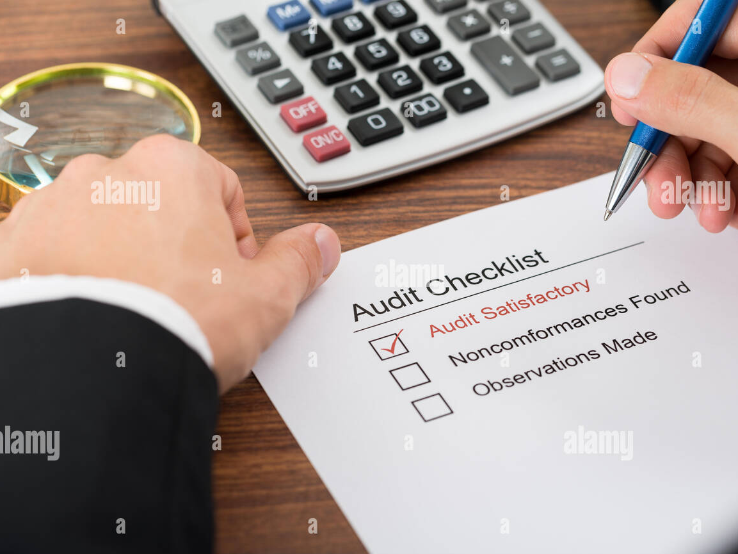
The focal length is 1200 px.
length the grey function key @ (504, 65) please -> close to 22 mm
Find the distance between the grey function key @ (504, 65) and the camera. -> Somewhere near 353 mm.
